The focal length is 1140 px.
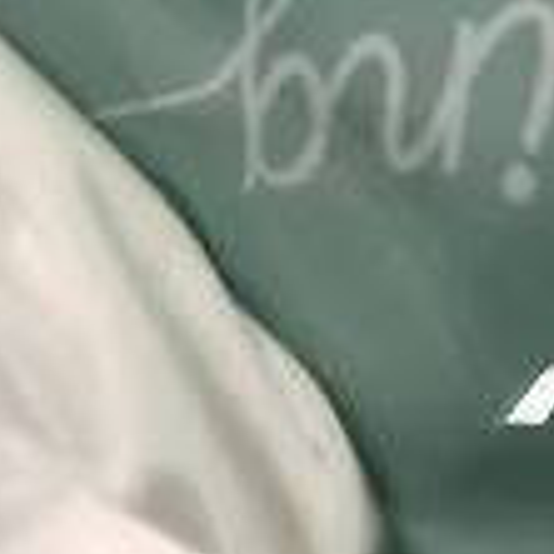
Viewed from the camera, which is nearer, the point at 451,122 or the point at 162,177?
the point at 451,122

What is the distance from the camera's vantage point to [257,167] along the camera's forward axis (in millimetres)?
153

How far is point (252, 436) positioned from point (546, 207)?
54 millimetres

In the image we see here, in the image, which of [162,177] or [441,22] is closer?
[441,22]

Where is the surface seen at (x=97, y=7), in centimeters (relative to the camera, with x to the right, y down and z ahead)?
(-2.4, -3.6, 15.6)

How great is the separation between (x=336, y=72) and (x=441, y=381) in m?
0.042

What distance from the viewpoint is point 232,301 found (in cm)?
16.5

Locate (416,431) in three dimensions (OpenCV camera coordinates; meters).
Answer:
(0.019, 0.021, 0.154)

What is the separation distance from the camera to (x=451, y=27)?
12.4 cm

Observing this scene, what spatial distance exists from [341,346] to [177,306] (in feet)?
0.078

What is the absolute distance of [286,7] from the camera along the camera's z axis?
5.36 inches

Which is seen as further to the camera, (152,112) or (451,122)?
(152,112)

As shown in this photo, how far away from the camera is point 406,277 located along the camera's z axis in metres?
0.146

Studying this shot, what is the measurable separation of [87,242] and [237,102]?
3.0 centimetres

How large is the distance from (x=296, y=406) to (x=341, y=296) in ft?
0.059

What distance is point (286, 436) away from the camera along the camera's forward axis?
15.9 cm

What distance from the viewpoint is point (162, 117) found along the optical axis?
15.9cm

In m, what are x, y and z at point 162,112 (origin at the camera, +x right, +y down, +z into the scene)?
(-0.016, -0.022, 0.159)

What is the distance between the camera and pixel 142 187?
0.539 feet

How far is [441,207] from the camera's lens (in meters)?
0.137

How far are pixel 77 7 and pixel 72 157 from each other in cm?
2.0
